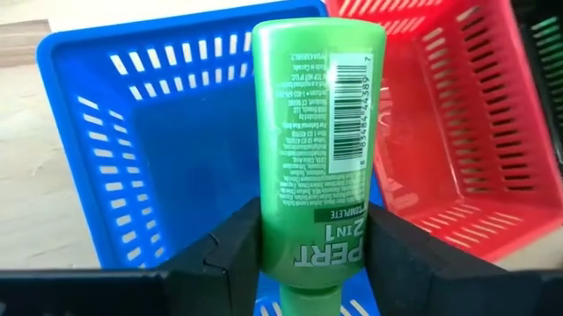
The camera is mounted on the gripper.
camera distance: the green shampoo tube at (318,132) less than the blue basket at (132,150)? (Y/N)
Y.

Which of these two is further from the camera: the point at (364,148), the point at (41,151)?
The point at (41,151).

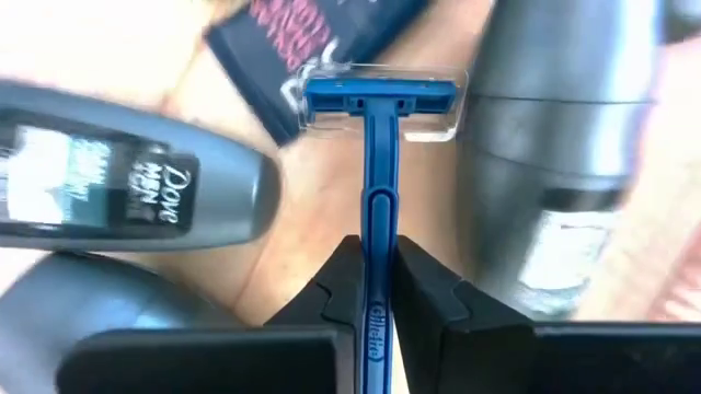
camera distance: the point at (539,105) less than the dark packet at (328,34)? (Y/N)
Y.

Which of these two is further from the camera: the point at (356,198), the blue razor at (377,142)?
The point at (356,198).

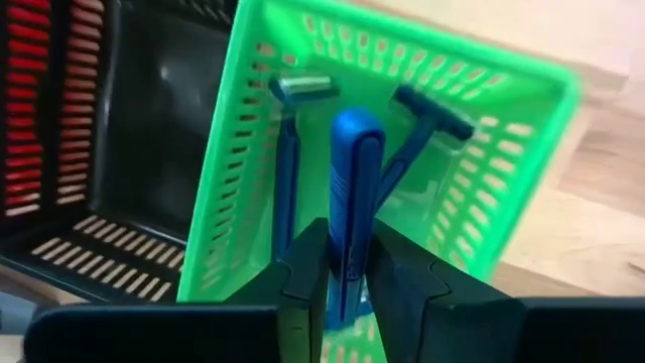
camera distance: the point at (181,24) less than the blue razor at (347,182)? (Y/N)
N.

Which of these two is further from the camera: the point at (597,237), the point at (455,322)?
The point at (597,237).

